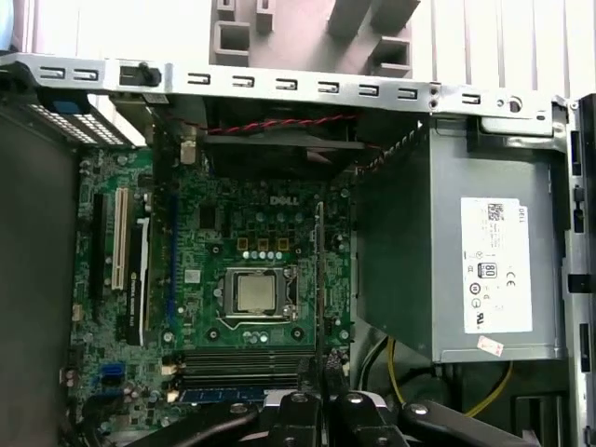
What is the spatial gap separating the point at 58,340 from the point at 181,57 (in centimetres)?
27.6

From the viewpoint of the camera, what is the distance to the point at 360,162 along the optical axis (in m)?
0.31

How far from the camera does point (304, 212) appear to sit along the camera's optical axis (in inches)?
13.63

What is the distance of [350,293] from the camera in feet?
1.14

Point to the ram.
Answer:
(318, 280)

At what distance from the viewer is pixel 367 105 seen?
0.646ft

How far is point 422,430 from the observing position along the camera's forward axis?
10.6 centimetres

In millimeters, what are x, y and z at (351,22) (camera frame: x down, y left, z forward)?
(-201, -54, 358)

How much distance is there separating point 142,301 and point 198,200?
0.11 metres

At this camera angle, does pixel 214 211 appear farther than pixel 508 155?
Yes

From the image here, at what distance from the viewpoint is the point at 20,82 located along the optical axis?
7.49 inches

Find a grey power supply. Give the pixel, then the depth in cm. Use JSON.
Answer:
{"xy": [466, 270], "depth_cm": 21.1}

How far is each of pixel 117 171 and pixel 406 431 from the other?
0.31 metres

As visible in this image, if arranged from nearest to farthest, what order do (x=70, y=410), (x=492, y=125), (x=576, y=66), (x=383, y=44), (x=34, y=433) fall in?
(x=492, y=125), (x=34, y=433), (x=70, y=410), (x=383, y=44), (x=576, y=66)

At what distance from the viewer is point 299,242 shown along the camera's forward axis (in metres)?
0.34

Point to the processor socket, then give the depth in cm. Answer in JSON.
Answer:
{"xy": [253, 293], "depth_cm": 32.9}

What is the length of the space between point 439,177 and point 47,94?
220mm

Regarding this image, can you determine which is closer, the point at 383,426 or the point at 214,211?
the point at 383,426

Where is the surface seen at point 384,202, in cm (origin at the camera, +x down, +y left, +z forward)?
(-2.0, -6.8, 28.9)

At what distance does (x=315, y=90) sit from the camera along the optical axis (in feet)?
0.63
